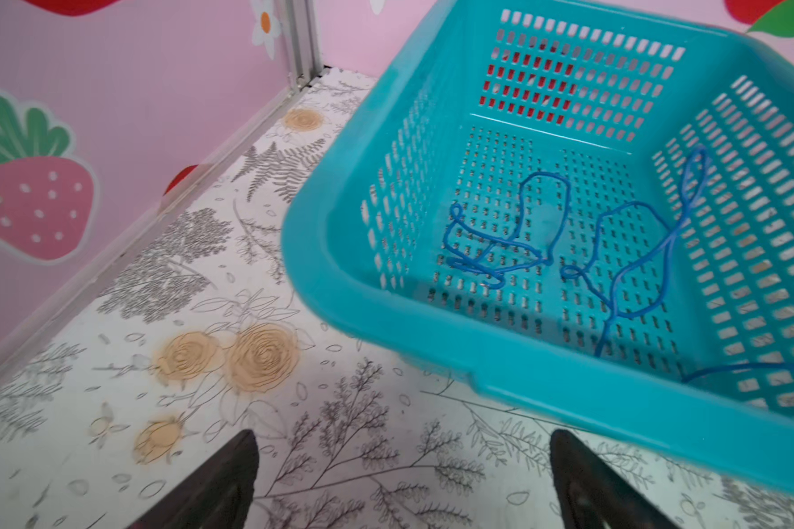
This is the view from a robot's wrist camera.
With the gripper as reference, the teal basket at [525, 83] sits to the right.
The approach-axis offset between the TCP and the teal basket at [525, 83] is 29.4 cm.
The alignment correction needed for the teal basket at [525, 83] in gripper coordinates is 12.6 cm to the right and 11.4 cm up.
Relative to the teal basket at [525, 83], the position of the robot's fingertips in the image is lower.
